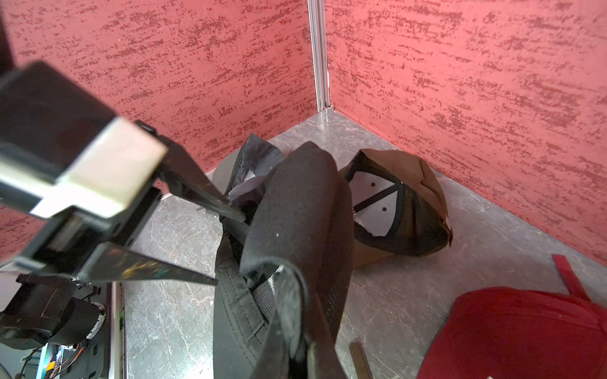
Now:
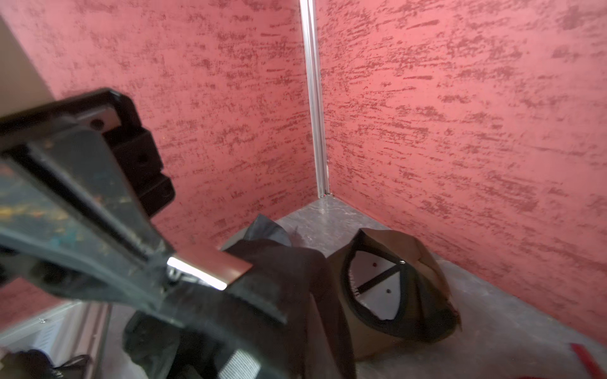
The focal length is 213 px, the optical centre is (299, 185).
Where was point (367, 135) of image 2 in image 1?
[379, 27]
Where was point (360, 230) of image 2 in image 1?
[361, 151]
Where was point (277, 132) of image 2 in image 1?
[264, 26]
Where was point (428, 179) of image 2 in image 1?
[447, 86]
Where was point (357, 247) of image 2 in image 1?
[356, 168]
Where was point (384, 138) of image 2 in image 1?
[400, 31]
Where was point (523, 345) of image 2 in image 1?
[506, 255]
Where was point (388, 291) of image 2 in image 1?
[384, 209]
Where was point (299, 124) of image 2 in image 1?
[292, 13]
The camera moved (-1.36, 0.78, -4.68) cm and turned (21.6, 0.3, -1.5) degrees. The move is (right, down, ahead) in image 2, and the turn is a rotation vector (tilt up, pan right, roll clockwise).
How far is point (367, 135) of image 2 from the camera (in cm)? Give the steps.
Same point in image 1: (379, 27)
Lens distortion: small, but non-square pixels can throw off triangulation
Depth by eye: about 62.1 cm
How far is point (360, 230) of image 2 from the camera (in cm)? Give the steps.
Same point in image 1: (361, 151)
Lens distortion: small
With the camera's turn undone = (361, 151) rotated by (-21.6, -0.3, 1.5) degrees = (360, 234)
Shift in y = 234 - 230 = 4 px, too small to triangulate
Depth by eye: about 42.7 cm
